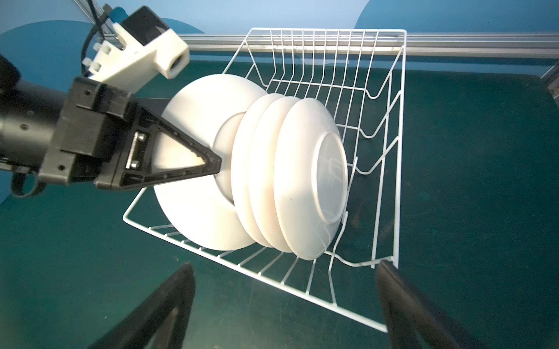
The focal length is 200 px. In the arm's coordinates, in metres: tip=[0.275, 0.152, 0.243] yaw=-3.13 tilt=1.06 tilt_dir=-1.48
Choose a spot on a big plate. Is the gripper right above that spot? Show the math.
Big plate: pixel (196, 211)
Spot straight below the gripper: (303, 288)
Offset right in the image ≈ -0.093 m
Offset up in the image ≈ 0.058 m
Image right, in the arm's axes = (cos(yaw), sin(yaw)) = (cos(-3.13), sin(-3.13)) = (-1.000, -0.012)
Image up, in the arm's axes = (-sin(yaw), cos(yaw)) = (0.012, -1.000)
Move = offset right * image right + offset up * image up = -0.093 * (-1.000, -0.012) + 0.058 * (0.012, -1.000) = (0.094, -0.057) m
New position = tip + move = (0.275, 0.152) + (0.094, -0.057) = (0.369, 0.095) m
Distance to move = sqrt(0.094^2 + (-0.057)^2) = 0.110 m
Lined up (within 0.02 m)? 0.110 >= 0.02, so no
